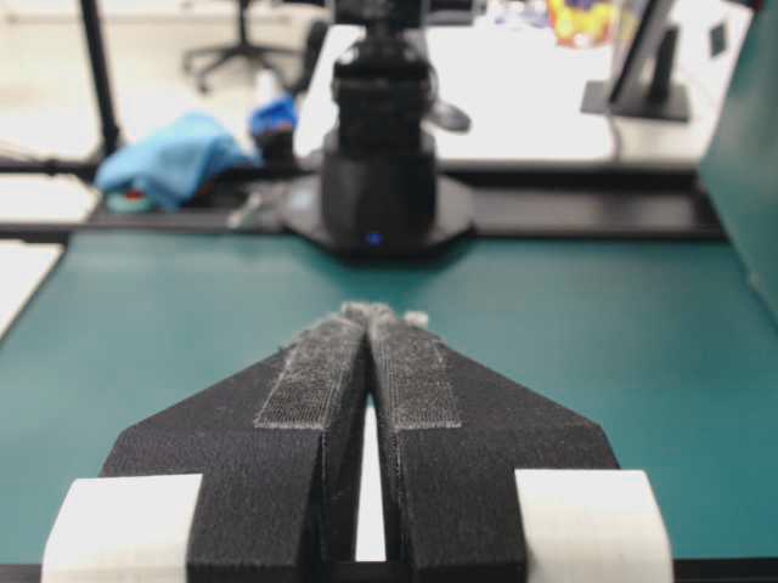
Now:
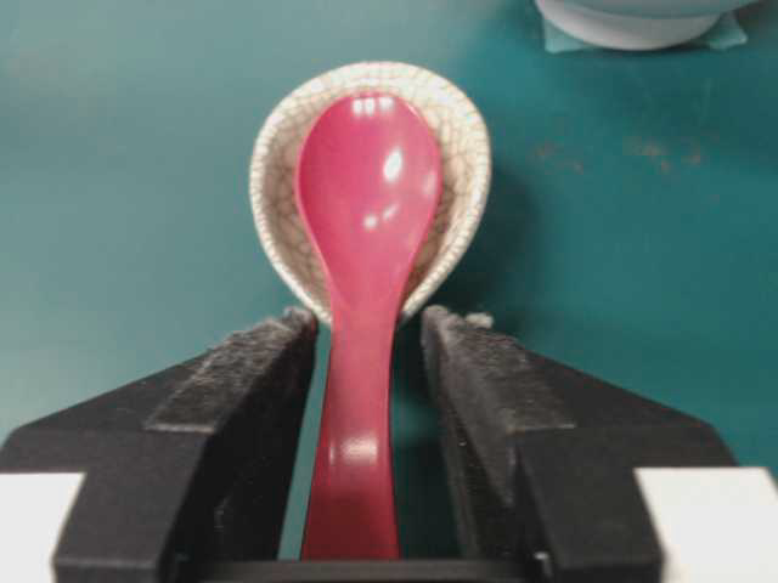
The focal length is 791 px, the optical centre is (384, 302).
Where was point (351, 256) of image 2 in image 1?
out of view
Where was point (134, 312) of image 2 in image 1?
out of view
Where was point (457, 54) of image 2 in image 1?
out of view
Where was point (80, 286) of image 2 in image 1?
out of view
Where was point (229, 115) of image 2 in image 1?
out of view
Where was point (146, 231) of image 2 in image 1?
out of view
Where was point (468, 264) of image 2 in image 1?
out of view
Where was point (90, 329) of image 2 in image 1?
out of view
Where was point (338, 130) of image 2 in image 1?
out of view
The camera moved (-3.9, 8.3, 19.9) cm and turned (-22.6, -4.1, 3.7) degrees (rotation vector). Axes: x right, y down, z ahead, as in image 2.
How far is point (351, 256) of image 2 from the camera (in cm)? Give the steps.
In image 1: out of view, so can't triangulate
Depth: about 19.3 cm
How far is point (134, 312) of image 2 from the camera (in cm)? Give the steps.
In image 1: out of view, so can't triangulate
Depth: about 21.4 cm
